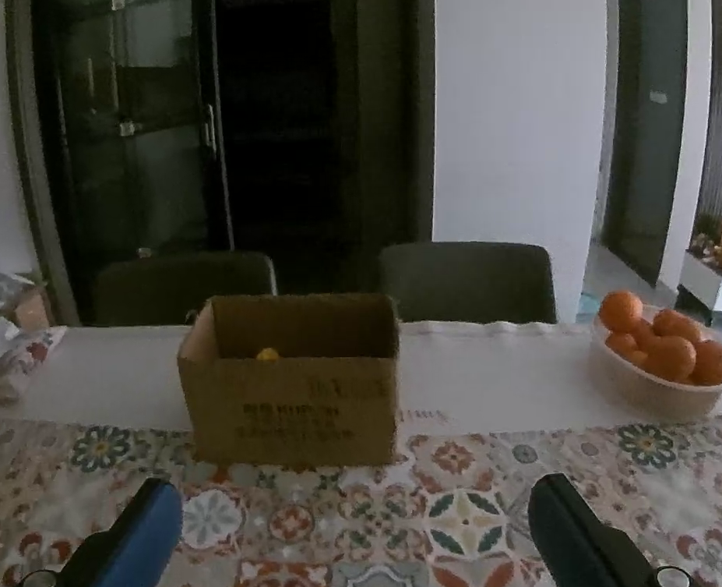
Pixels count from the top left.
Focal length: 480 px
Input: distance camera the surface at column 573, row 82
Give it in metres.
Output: 1.39 meters
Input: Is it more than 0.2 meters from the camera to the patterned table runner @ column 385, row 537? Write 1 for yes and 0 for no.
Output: 1
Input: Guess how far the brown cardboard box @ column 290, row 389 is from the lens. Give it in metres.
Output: 0.48 meters
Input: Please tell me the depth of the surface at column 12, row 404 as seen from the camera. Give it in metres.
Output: 0.62 meters
